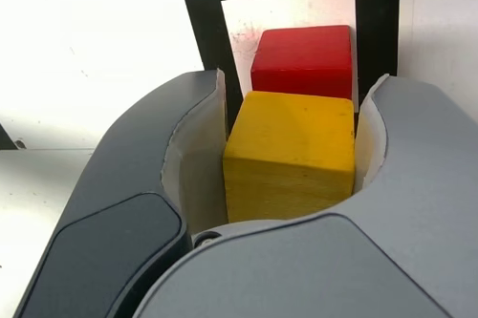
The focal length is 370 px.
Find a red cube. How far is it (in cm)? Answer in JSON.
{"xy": [302, 59], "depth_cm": 15.3}
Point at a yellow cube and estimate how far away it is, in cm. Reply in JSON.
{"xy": [290, 156], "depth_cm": 10.8}
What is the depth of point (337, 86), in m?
0.149
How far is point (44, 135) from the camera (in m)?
0.271
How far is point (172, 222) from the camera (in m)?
0.069
